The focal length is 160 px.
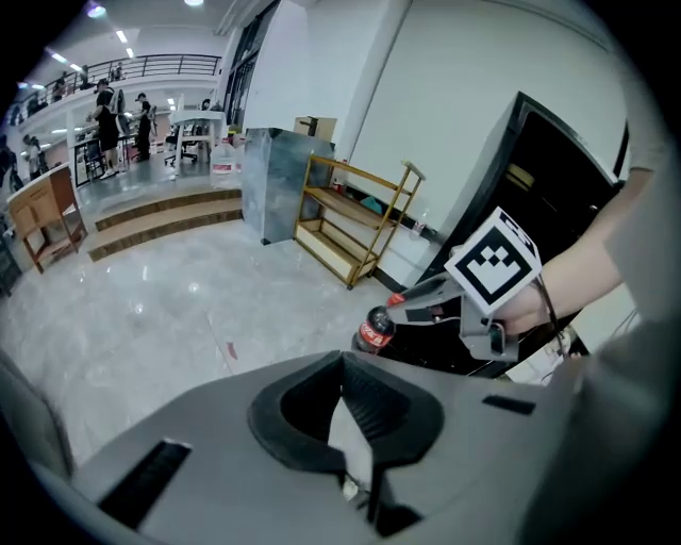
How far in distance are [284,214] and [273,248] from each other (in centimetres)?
28.1

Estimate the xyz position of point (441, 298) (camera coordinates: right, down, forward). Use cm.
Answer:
(11.2, 2.9, 16.3)

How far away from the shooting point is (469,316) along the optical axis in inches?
5.45

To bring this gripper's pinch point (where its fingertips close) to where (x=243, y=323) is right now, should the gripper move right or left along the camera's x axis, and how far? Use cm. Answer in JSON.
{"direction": "left", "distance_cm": 48.8}

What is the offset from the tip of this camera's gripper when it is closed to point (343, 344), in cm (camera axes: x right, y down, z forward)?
(0.1, 31.5, 67.3)

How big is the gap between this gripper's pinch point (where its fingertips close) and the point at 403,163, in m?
0.763

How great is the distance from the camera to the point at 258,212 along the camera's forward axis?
1109 millimetres

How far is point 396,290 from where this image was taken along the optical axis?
47.35 inches

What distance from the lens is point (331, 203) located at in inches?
39.13

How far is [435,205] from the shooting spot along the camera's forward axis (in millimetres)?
979

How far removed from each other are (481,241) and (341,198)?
1178 mm

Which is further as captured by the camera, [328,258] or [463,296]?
[328,258]

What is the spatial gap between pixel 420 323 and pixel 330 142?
4.372 feet

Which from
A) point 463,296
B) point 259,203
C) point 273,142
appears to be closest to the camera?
point 463,296

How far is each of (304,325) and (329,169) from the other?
3.846 feet

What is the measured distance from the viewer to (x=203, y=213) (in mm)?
1153

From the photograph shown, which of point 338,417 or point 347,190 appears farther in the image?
point 347,190

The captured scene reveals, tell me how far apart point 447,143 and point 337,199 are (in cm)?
85.9

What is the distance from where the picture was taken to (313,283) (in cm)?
105.1

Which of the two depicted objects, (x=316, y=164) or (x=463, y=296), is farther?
(x=316, y=164)

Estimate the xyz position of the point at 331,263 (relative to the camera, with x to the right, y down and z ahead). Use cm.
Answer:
(-7.0, -6.5, 113.4)

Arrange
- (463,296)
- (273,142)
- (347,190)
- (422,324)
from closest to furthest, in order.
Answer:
(463,296), (422,324), (273,142), (347,190)

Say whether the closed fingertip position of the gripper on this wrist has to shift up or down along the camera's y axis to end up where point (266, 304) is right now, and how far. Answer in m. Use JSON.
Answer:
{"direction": "down", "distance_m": 0.123}

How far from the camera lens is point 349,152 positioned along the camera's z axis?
46.10 inches

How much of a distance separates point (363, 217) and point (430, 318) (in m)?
0.876

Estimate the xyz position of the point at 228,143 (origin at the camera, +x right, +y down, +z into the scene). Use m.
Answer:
(-1.183, -1.358, 1.199)

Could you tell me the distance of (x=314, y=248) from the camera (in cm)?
121.1
